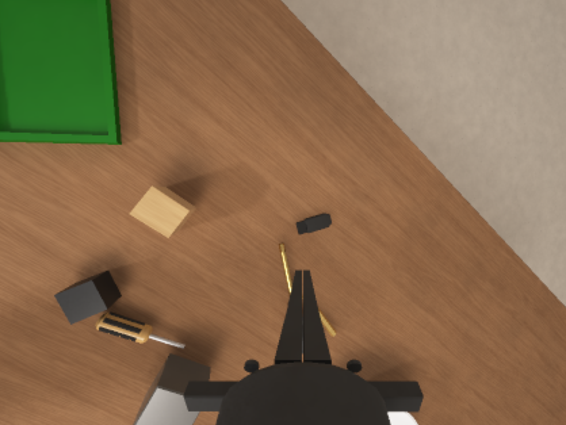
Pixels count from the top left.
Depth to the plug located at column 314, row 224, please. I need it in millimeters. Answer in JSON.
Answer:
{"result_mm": 313}
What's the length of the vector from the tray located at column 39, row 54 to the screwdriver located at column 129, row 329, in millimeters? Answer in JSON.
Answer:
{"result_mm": 285}
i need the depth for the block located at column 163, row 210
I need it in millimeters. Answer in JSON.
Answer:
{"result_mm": 242}
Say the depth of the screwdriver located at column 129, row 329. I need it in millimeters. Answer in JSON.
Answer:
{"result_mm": 273}
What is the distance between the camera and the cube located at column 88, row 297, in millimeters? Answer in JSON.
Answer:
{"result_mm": 251}
